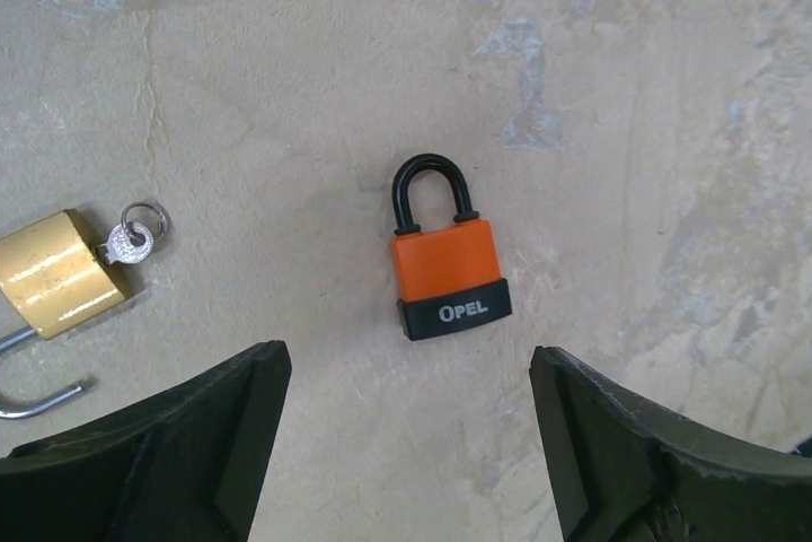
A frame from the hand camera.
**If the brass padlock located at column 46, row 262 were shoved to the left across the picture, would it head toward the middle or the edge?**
The edge

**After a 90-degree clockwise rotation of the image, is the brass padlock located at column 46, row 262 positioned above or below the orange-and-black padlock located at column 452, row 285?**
Above

